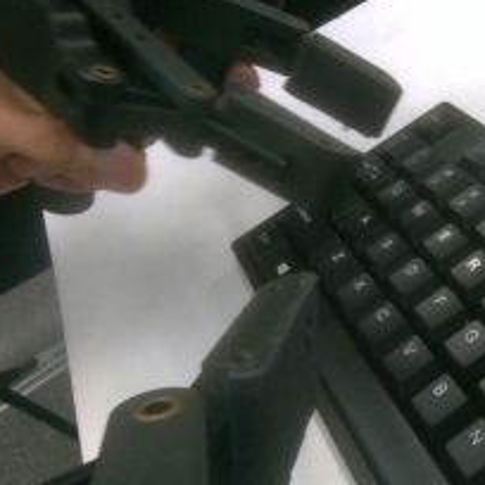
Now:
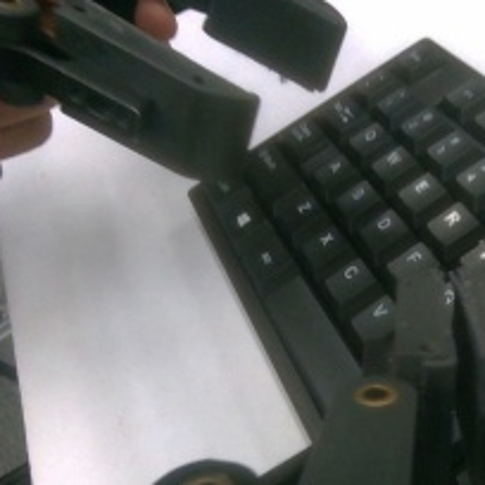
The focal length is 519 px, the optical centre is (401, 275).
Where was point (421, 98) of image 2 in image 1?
[442, 156]
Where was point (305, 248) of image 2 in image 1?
[339, 293]
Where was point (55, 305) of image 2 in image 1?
[110, 349]
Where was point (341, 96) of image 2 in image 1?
[369, 154]
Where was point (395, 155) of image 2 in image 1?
[420, 208]
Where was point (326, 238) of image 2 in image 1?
[359, 284]
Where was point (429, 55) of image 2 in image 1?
[447, 118]
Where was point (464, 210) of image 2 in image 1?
[484, 256]
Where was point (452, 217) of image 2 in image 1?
[474, 263]
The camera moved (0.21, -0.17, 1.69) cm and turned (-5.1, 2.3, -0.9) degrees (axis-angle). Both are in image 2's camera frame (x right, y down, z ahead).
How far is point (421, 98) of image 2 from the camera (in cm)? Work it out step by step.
Match in image 1: (442, 156)
Lens distortion: small
Corrected for the turn = (442, 156) rotated by (5.1, -2.3, 0.9) degrees = (424, 107)
Parallax in y = 107 - 98 = 9 px, too small to triangulate
Depth ~ 21.2 cm
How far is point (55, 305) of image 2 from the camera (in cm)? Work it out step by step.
Match in image 1: (110, 349)
Lens distortion: small
Corrected for the turn = (110, 349) rotated by (5.1, -2.3, 0.9) degrees = (84, 299)
Parallax in x = 84 - 55 = 29 px
Pixels from centre = 84 - 401 = -317 px
Depth = (focal length * move right - pixels from centre * move ahead) / parallax = (519 * 0.21 - (-317) * 1.69) / 29 = (108.99 - (-535.73)) / 29 = 644.72 / 29 = 22.2 cm
